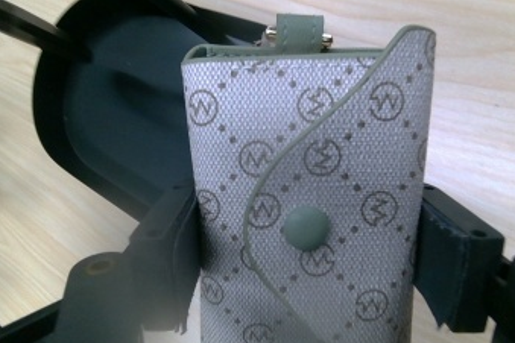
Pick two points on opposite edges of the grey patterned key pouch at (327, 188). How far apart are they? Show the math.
True size ≈ 5.4 cm
Edges: (196, 188), (421, 188)
Size in the image = 421 − 196 = 225 px
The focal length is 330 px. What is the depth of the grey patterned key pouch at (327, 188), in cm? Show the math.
Distance from the camera = focal length × true size ÷ size in the image = 330 × 5.4 ÷ 225 = 7.9 cm
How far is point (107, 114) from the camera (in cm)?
28.7
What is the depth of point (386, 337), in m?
0.083
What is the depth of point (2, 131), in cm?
34.4
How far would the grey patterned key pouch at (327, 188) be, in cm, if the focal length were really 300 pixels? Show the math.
Distance from the camera = focal length × true size ÷ size in the image = 300 × 5.4 ÷ 225 = 7.2 cm
